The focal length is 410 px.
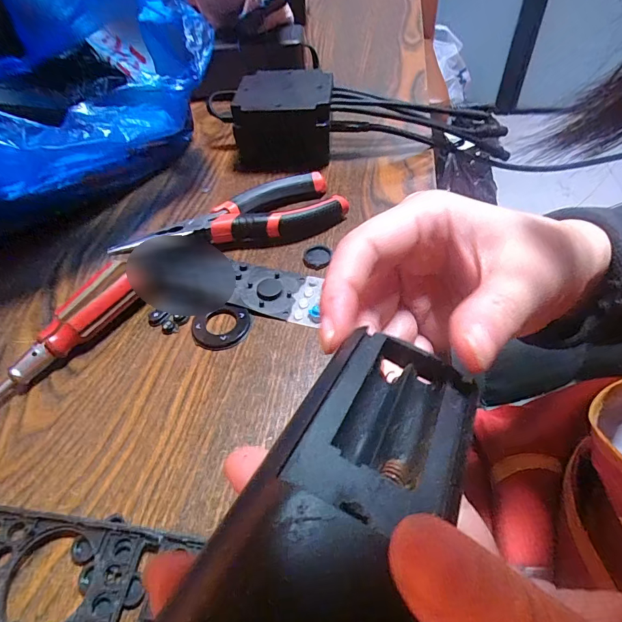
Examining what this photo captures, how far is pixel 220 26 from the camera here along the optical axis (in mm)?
368

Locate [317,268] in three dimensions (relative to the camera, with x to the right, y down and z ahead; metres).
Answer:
(0.004, -0.027, 0.265)

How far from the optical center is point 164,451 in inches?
7.65

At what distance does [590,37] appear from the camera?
161.6 cm

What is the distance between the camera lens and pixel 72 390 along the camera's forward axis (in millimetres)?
218

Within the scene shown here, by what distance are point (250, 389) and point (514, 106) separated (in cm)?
189.9

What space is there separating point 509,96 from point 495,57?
0.613ft

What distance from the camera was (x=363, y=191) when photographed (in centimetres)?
31.5

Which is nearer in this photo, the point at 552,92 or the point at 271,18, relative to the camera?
the point at 271,18

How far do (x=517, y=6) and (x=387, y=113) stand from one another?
4.890ft

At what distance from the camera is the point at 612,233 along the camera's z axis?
0.595ft

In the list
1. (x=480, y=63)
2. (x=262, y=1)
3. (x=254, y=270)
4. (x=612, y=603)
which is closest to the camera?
(x=612, y=603)

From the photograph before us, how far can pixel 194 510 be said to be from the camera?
176 millimetres

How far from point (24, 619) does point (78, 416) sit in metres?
0.083

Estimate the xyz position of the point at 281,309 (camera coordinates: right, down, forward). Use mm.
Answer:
(-18, -1, 245)

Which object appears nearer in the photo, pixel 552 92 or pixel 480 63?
pixel 480 63

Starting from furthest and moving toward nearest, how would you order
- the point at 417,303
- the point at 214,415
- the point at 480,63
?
the point at 480,63 > the point at 214,415 > the point at 417,303

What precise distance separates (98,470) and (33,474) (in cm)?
3.1

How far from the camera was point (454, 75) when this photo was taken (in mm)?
1364

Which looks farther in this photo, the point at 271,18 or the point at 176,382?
the point at 271,18

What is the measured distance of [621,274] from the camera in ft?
0.586

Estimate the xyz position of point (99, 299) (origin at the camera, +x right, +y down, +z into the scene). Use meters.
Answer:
(-0.119, -0.007, 0.231)

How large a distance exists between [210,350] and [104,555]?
104 millimetres
